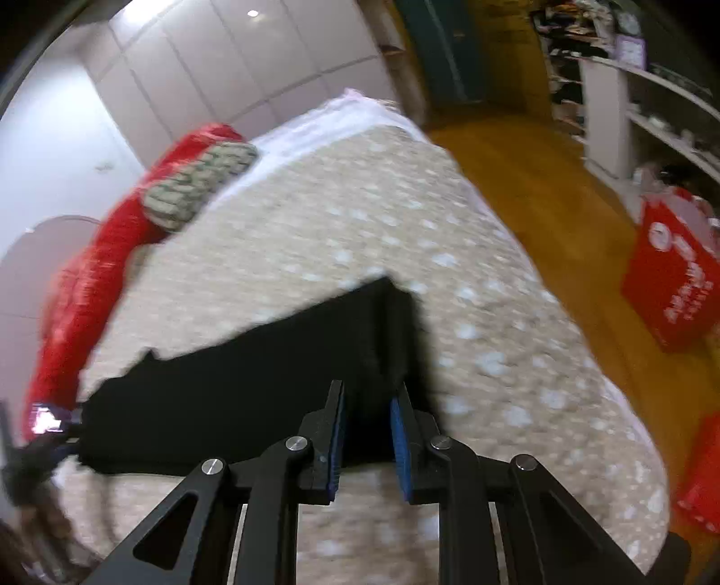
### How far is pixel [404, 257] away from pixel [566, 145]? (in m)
Best guess: 2.131 m.

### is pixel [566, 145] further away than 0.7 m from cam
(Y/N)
Y

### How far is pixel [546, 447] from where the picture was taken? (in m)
The depth is 0.119 m.

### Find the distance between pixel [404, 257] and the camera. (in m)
Pixel [404, 257] sits about 0.236 m away.

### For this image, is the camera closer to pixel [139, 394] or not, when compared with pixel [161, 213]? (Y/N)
Y

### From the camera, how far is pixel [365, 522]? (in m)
It's 0.128 m away.

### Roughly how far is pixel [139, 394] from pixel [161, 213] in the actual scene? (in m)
It comes to 0.603 m.

